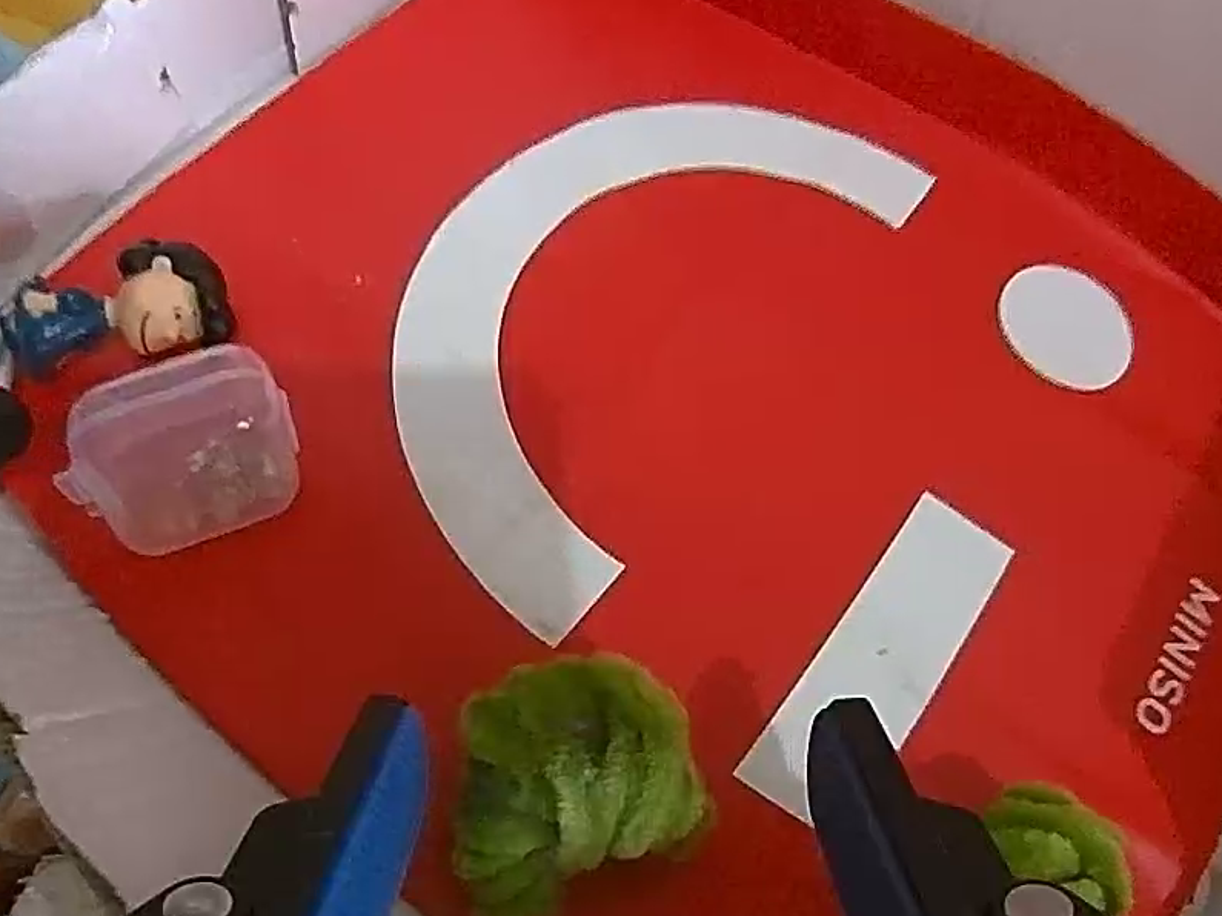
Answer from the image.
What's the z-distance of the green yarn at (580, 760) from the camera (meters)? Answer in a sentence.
The green yarn at (580, 760) has a depth from the camera of 0.139 m.
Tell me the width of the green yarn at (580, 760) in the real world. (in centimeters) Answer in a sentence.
The true width of the green yarn at (580, 760) is 4.1 cm.
